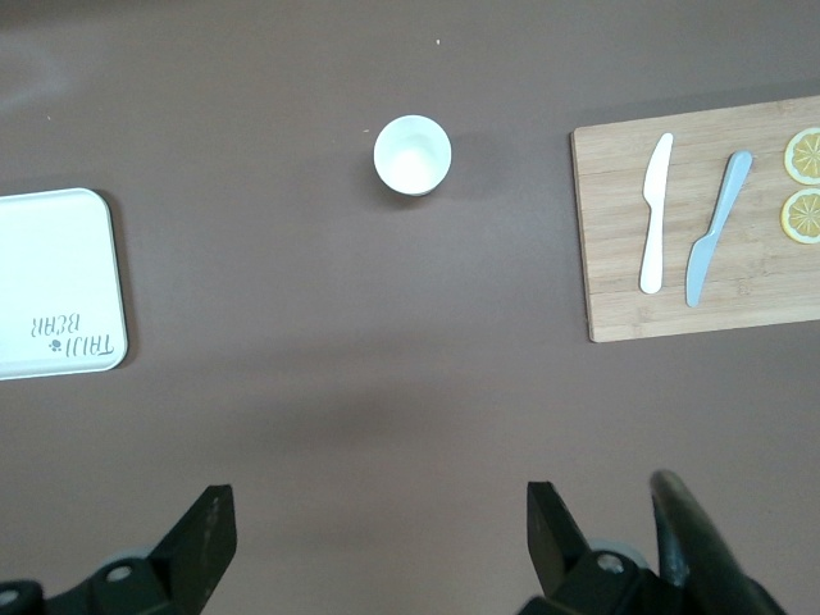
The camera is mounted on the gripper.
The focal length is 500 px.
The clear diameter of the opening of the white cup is 2.6 inches.
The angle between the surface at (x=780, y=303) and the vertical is 88 deg.
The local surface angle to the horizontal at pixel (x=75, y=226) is 1 deg.
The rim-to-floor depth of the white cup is 2.9 inches.
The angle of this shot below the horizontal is 84 deg.
